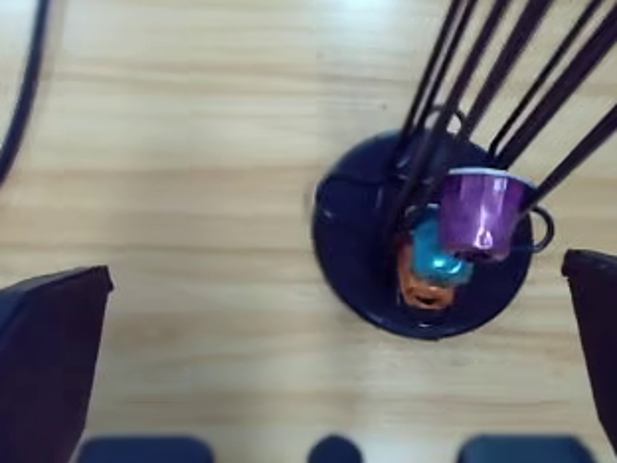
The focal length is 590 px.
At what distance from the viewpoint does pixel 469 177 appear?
0.635ft

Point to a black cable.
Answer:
[44, 16]

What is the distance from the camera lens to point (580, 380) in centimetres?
27.5

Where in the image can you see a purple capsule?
(487, 212)

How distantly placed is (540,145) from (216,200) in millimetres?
177

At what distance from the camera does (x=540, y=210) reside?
0.28m

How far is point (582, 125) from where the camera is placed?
0.33 meters

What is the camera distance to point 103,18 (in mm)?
332

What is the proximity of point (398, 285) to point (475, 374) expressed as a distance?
0.06 m

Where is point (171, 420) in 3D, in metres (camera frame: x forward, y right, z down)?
(0.259, -0.062, 0.085)

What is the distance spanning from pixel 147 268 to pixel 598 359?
0.22 m

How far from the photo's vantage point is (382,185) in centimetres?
29.6

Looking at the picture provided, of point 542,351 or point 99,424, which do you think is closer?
point 99,424

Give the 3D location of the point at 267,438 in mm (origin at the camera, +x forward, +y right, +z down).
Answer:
(258, -18, 93)

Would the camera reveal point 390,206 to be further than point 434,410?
Yes

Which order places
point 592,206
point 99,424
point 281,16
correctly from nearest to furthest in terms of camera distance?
1. point 99,424
2. point 592,206
3. point 281,16

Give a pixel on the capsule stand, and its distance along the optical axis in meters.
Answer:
(426, 262), 0.222 meters

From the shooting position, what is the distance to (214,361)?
270mm

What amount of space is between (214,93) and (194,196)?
0.06 m

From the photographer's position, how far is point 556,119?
0.33 m
